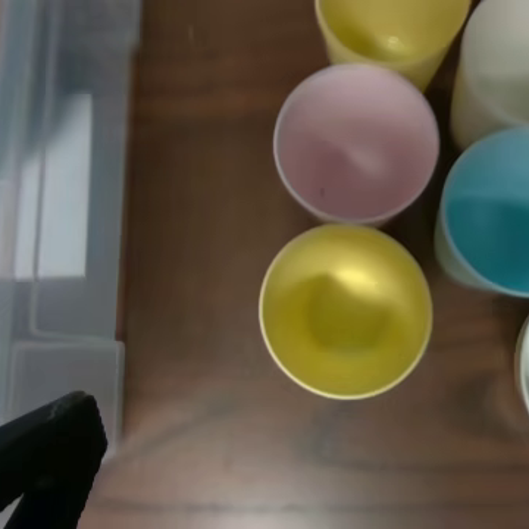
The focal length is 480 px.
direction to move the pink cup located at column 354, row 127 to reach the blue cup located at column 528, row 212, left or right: right
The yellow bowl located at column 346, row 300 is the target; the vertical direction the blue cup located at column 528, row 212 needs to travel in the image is down.
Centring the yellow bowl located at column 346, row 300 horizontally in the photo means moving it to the left.
